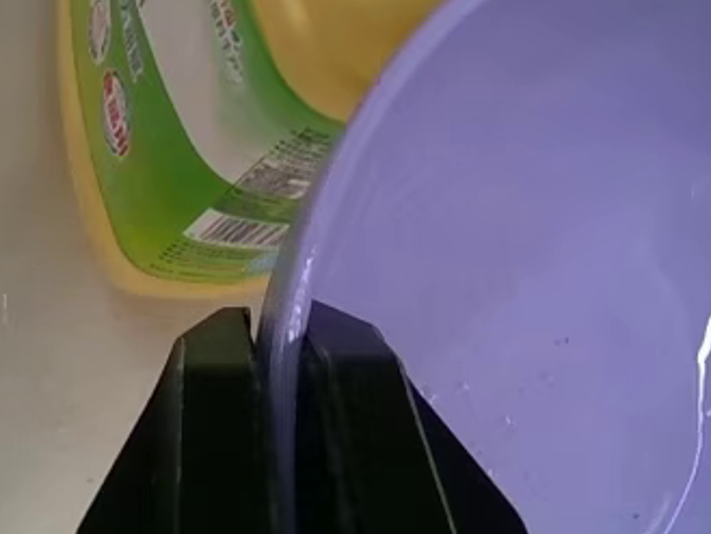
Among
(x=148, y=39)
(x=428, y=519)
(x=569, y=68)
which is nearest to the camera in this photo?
(x=428, y=519)

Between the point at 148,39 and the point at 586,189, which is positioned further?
the point at 148,39

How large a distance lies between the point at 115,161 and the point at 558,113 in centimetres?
11.8

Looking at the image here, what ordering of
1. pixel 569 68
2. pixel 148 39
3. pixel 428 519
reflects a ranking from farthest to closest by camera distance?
pixel 148 39 → pixel 569 68 → pixel 428 519

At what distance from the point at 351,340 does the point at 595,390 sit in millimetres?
73

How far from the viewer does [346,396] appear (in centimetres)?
7.3

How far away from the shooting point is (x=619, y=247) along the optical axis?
0.455 feet

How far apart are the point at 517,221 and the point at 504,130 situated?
1.5 cm

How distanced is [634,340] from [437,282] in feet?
0.12

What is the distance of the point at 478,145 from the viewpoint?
0.12 m

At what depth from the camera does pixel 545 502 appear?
138 mm

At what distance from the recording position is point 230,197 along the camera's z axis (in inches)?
7.22

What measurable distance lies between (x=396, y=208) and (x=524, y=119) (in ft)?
0.07

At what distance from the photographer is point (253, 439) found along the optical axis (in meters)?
0.07

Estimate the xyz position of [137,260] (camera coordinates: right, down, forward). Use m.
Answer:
(-0.057, -0.002, 0.219)

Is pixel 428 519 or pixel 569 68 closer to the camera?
pixel 428 519

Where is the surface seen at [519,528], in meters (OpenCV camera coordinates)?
(0.013, 0.020, 0.069)

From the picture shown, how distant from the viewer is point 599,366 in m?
0.14

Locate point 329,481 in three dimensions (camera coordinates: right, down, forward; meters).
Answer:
(-0.002, 0.017, 0.069)

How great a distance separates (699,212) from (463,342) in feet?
0.14

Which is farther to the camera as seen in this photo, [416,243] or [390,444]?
[416,243]

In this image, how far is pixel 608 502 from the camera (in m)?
0.14

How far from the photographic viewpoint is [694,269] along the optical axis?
14.3 cm
